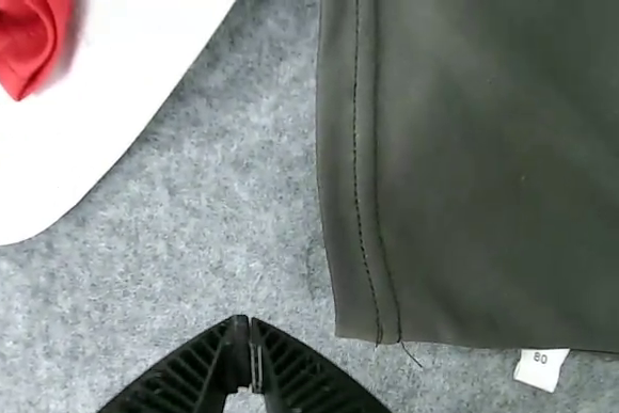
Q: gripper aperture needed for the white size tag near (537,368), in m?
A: Around 0.014 metres.
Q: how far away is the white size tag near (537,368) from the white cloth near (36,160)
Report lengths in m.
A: Around 0.180 metres.
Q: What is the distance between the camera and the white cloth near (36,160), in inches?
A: Around 6.0 inches.
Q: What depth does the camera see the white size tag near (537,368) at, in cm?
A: Around 16.9 centimetres.
